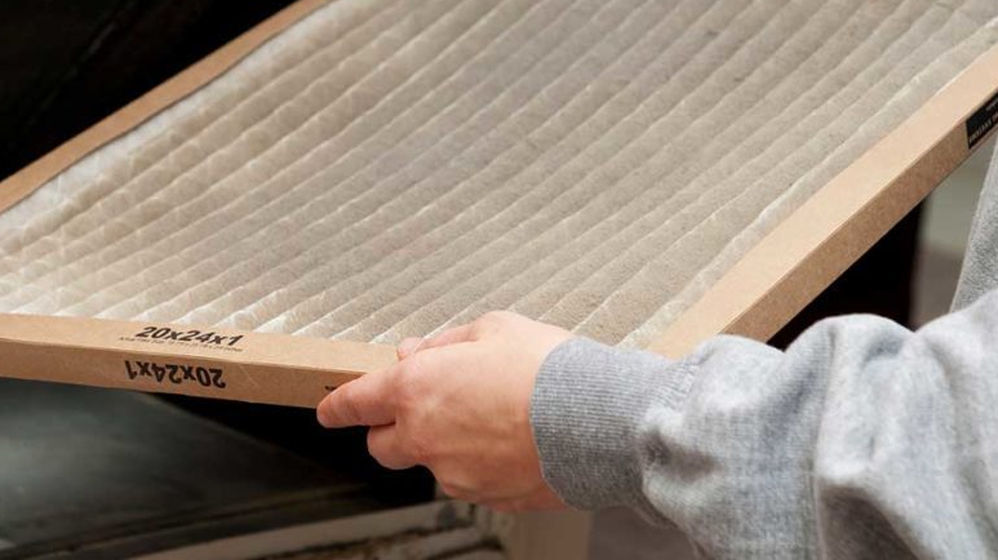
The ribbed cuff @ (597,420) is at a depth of 113 centimetres.
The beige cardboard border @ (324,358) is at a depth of 125 centimetres.
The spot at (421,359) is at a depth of 120 centimetres.
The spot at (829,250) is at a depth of 125 centimetres.
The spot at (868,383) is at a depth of 107 centimetres.
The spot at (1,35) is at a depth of 172 centimetres.
